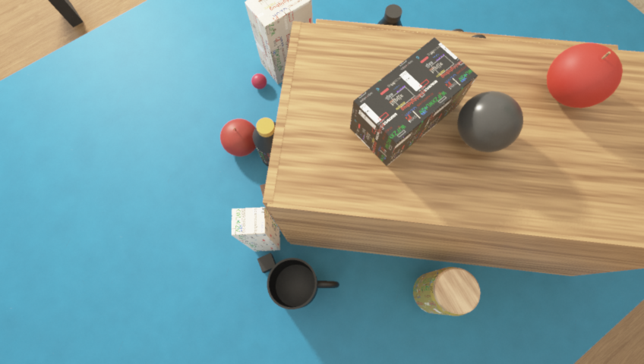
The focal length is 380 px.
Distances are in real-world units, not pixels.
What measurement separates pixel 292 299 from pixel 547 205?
1.426ft

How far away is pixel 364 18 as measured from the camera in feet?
2.832

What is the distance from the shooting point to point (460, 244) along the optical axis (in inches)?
20.47

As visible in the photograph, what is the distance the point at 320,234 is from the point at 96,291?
1.431 ft

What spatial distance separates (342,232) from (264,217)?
0.366 ft

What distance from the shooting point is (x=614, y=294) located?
2.228 ft

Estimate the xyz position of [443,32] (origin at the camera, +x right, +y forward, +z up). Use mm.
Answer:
(199, 627, 244)

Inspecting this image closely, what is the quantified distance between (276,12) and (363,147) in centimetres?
34.3

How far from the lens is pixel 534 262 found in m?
0.595

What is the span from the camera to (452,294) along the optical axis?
21.51 inches

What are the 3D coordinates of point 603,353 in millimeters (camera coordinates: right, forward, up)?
(1015, 1383, -618)

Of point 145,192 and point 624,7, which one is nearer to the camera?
point 145,192

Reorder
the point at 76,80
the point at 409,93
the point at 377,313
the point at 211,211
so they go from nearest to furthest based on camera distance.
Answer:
the point at 409,93 → the point at 377,313 → the point at 211,211 → the point at 76,80

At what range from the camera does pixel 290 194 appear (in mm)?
436

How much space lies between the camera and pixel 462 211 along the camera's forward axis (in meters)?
0.427

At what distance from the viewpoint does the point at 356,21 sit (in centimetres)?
86.1

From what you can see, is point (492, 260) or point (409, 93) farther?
point (492, 260)
